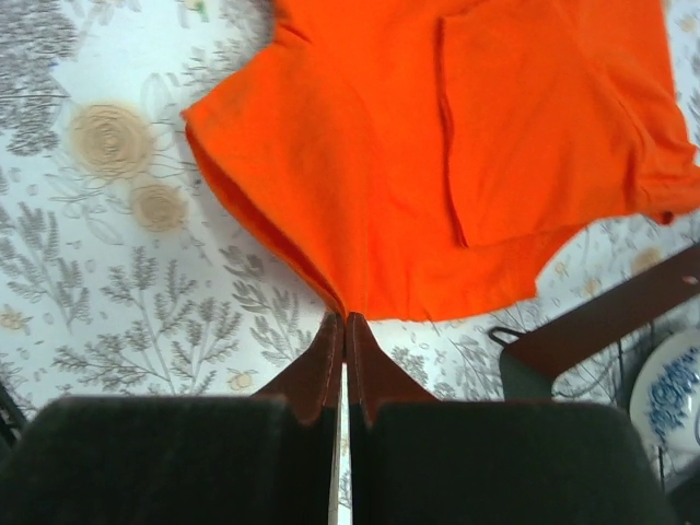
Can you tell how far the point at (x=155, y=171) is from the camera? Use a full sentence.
The camera sees the point at (x=155, y=171) at a depth of 241 mm.
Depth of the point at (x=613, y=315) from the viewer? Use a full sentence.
The range from the camera to the point at (x=613, y=315) is 305 mm.
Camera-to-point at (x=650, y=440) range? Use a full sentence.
From the lens, the point at (x=650, y=440) is about 386 mm away.
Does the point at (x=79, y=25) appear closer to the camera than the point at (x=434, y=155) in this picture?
Yes.
